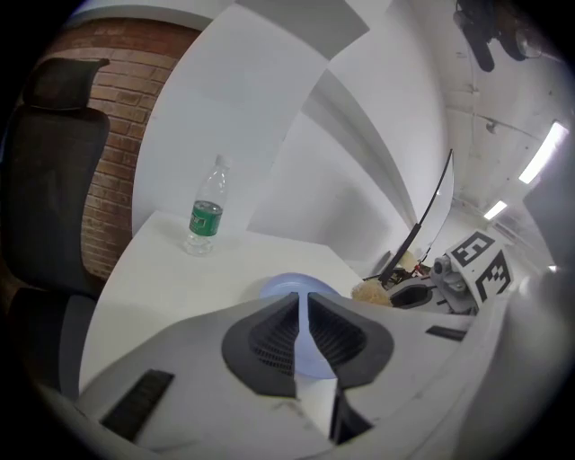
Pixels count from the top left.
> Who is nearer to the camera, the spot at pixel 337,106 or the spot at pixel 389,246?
the spot at pixel 337,106
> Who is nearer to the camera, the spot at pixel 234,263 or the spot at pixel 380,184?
the spot at pixel 234,263
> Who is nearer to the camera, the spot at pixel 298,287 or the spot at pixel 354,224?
the spot at pixel 298,287
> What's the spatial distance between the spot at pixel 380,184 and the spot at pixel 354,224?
around 44.2 centimetres
